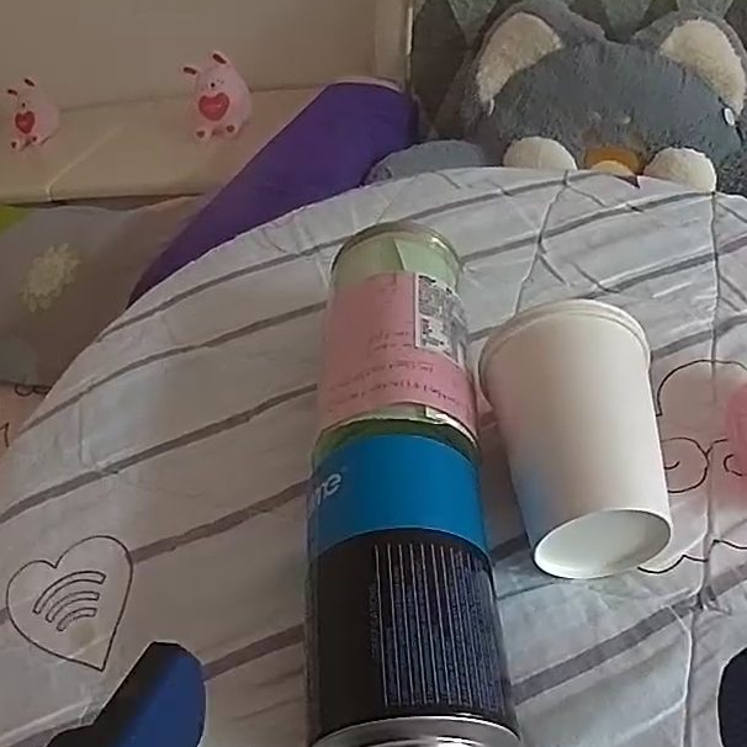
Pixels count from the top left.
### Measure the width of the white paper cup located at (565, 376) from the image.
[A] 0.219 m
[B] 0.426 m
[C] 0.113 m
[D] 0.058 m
D

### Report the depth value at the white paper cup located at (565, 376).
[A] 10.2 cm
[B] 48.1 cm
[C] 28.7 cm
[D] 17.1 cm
C

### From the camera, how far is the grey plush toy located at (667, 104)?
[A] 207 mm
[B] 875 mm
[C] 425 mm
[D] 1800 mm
B

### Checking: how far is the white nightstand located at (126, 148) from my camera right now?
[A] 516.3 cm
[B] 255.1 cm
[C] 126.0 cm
C

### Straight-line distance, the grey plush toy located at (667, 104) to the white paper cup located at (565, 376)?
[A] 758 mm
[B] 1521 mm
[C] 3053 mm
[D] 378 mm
A

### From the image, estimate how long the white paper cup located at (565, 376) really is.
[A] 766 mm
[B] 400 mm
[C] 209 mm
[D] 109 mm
D

